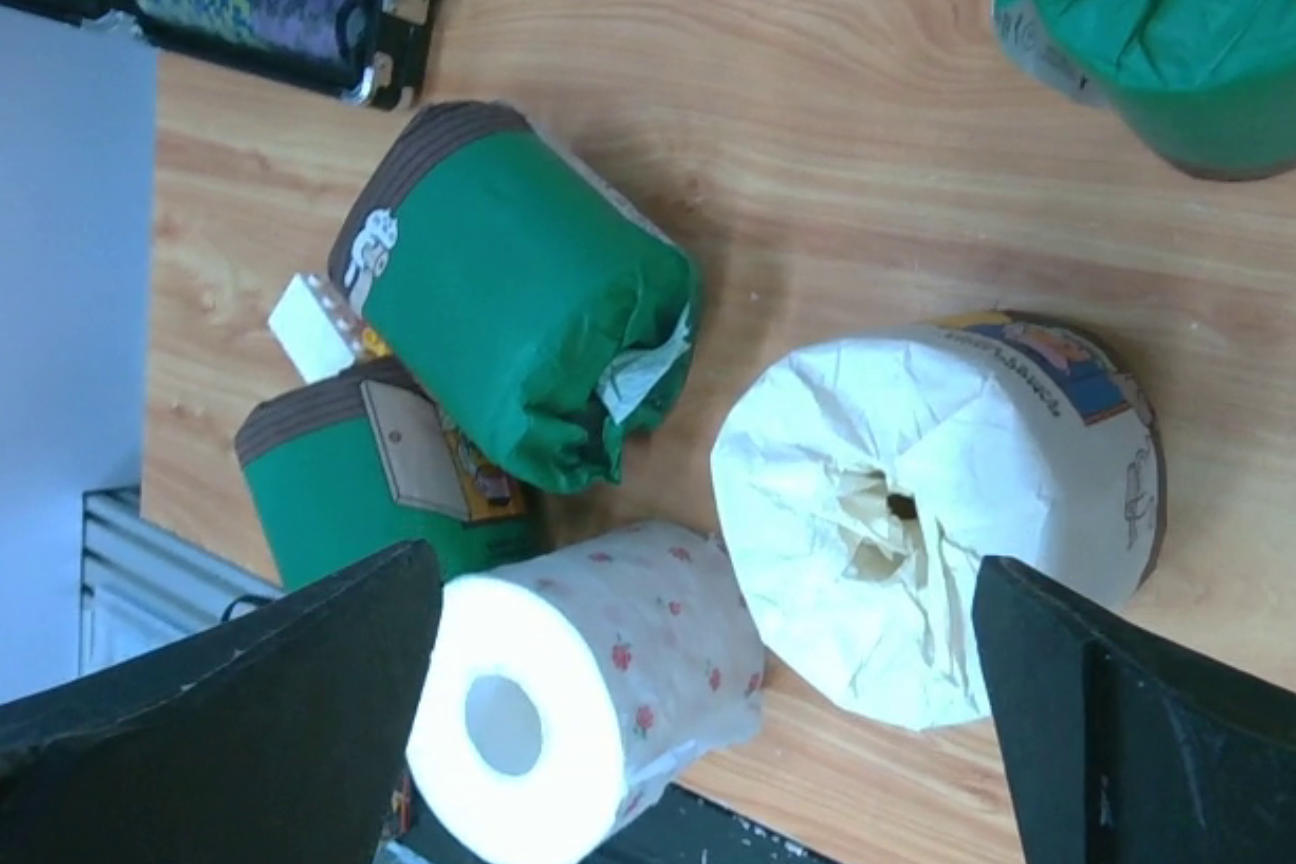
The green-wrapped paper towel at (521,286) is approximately 14.8 centimetres in width.
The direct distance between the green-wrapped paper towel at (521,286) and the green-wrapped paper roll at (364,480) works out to 11.8 centimetres.
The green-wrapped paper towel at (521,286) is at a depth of 33.1 centimetres.
